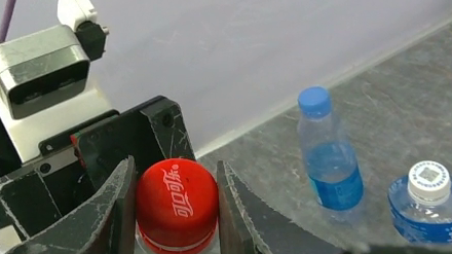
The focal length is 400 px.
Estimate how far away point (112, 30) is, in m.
0.640
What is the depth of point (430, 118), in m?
0.606
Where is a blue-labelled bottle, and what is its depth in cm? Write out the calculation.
Position in the image: (328, 151)
Edges: (302, 156), (349, 143)
Size in pixels = √((349 − 302)² + (156 − 143)²) = 49 px
True size ≈ 5.6 cm
Depth = focal length × true size / size in pixels = 400 × 5.6 / 49 = 45.7 cm
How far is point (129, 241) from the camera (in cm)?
8.0
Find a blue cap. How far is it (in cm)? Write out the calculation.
Position in the image: (314, 102)
Edges: (298, 102), (330, 102)
Size in pixels = 330 − 298 = 32 px
True size ≈ 3.2 cm
Depth = focal length × true size / size in pixels = 400 × 3.2 / 32 = 40.0 cm
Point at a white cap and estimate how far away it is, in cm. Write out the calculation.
Position in the image: (428, 177)
Edges: (429, 160), (429, 205)
Size in pixels = 205 − 160 = 45 px
True size ≈ 3.7 cm
Depth = focal length × true size / size in pixels = 400 × 3.7 / 45 = 32.9 cm
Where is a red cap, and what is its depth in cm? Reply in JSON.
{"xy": [178, 189], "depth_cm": 12.9}
